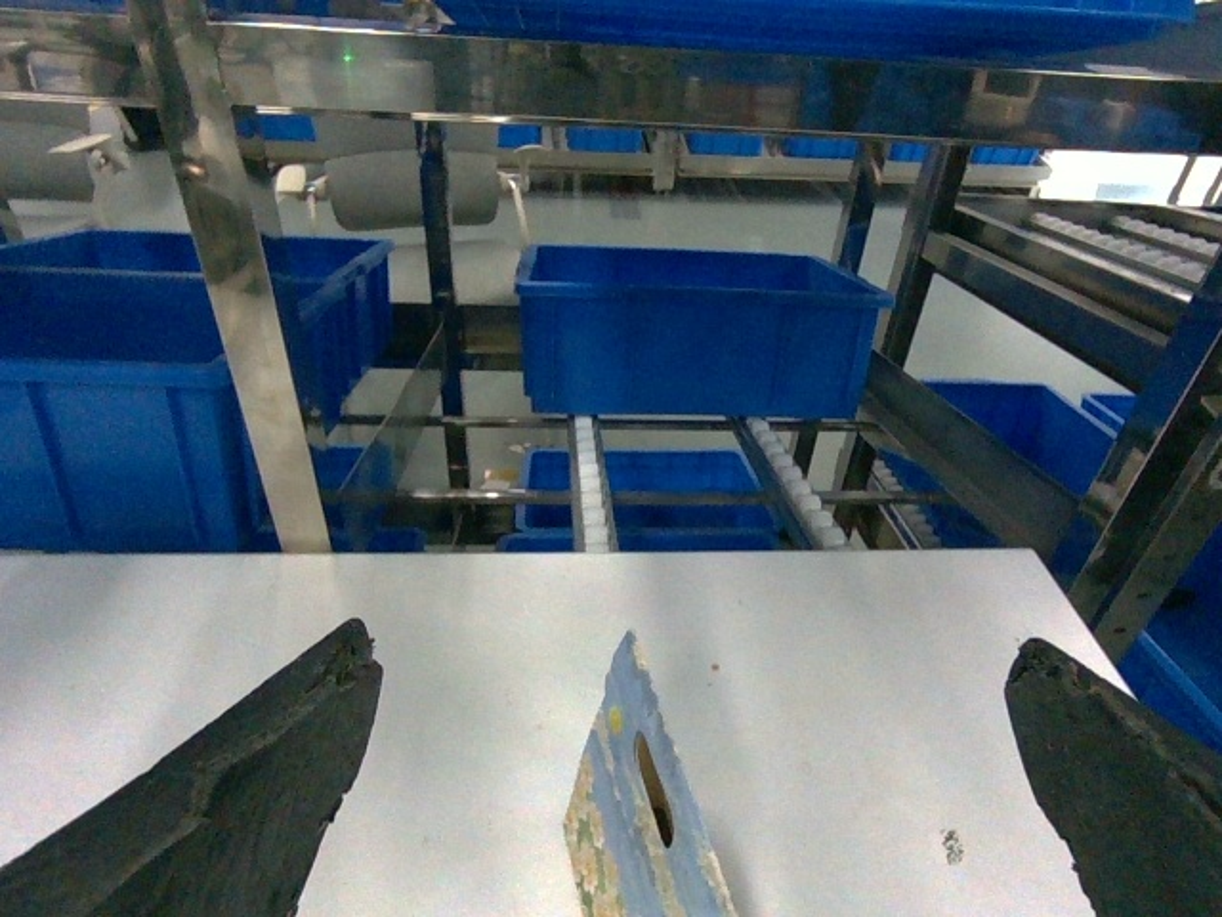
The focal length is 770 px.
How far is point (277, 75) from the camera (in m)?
0.380
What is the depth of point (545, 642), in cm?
50.8
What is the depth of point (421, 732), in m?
0.449
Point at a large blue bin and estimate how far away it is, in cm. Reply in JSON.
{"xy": [753, 342], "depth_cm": 95.3}
